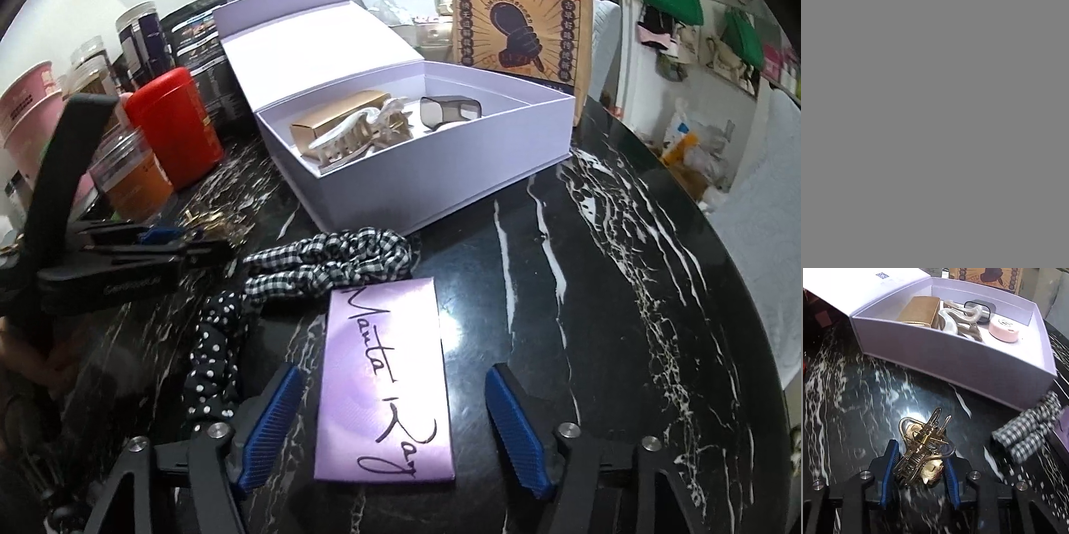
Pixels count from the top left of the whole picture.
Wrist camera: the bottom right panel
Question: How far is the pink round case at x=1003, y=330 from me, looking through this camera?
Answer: 20.0 cm

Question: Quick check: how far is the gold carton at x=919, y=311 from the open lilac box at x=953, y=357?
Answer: 9.3 cm

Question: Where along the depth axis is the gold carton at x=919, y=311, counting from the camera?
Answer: 18.3 cm

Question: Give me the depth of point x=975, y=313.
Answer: 17.9 cm

